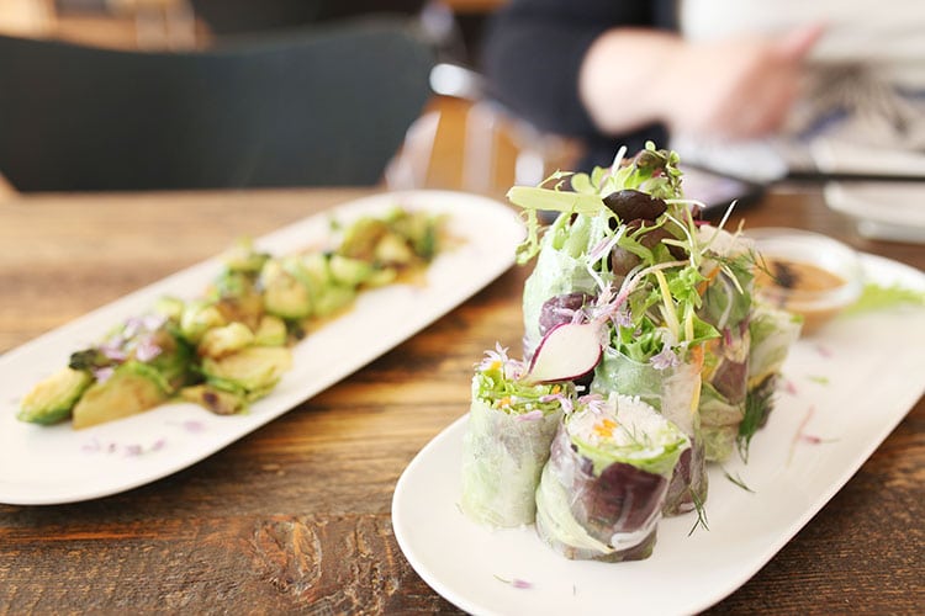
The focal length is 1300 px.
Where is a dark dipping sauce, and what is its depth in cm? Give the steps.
Location: (801, 290)
Edges: (759, 269), (840, 309)
Size in the image = √((840 - 759)² + (309 - 269)²) = 90 px
Actual size ≈ 4.6 cm
Depth = focal length · actual size / size in the image = 1300 · 4.6 / 90 = 66.4 cm
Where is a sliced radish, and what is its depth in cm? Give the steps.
Location: (566, 352)
Edges: (527, 378), (600, 332)
Size in the image = √((600 - 527)² + (378 - 332)²) = 86 px
Actual size ≈ 3.3 cm
Depth = focal length · actual size / size in the image = 1300 · 3.3 / 86 = 49.9 cm
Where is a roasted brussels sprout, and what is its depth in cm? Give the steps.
Location: (121, 394)
Edges: (74, 415), (162, 377)
Size in the image = √((162 - 74)² + (415 - 377)²) = 96 px
Actual size ≈ 4.3 cm
Depth = focal length · actual size / size in the image = 1300 · 4.3 / 96 = 58.2 cm
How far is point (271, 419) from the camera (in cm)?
57.5
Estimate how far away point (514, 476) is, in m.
0.492
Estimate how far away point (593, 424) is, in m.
0.470
